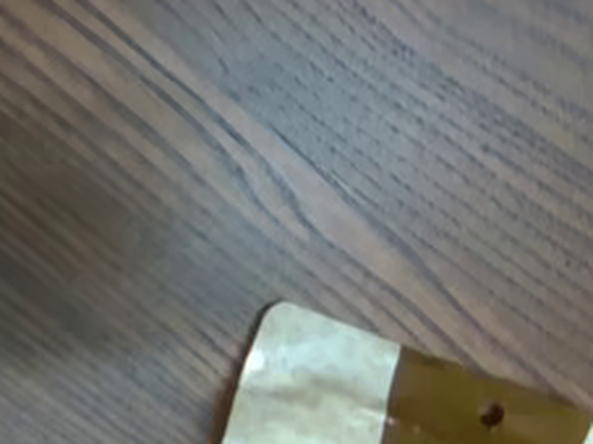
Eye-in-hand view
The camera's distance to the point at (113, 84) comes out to 22.5 centimeters.
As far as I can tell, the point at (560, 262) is 26.9 centimeters from the camera.
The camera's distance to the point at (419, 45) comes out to 24.6 centimeters.
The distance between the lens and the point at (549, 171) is 26.2 centimeters.
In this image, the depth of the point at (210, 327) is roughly 24.4 centimeters.
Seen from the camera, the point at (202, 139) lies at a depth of 23.4 centimeters.
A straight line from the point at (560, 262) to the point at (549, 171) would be 2.8 centimeters long.
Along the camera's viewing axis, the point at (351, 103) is 24.3 centimeters out.
